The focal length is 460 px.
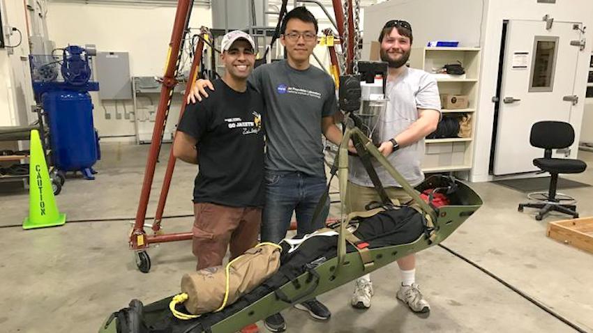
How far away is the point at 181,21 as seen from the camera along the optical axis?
2.69 metres

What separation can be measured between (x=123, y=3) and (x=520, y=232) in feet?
25.9

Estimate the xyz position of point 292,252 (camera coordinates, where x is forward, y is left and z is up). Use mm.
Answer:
(1897, 16, -358)

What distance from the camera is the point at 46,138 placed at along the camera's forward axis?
5598 millimetres

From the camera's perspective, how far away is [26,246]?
377 centimetres

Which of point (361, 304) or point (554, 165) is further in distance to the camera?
point (554, 165)

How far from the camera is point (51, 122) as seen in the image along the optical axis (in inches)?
229

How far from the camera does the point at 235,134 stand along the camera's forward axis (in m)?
2.10

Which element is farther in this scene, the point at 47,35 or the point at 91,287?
the point at 47,35

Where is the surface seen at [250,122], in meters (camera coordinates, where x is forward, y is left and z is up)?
(2.12, 0.21, 0.20)

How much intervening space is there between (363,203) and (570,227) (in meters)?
2.56

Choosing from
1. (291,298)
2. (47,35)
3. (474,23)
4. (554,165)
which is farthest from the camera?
(47,35)

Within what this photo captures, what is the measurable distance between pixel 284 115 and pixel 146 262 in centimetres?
174

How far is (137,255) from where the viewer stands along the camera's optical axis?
330 centimetres

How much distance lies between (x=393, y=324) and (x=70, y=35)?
8311 mm

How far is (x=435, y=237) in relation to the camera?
6.59 ft

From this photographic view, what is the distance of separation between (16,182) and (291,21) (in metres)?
4.93

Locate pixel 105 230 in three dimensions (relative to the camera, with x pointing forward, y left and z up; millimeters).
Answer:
(4156, 1734, -580)

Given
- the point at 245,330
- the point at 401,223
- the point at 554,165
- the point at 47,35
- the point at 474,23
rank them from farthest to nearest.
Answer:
the point at 47,35
the point at 474,23
the point at 554,165
the point at 245,330
the point at 401,223

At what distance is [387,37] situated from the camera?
2369 millimetres

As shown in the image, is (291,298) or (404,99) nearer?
(291,298)

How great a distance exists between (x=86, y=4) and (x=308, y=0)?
5746mm

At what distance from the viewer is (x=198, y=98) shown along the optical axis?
6.57 ft
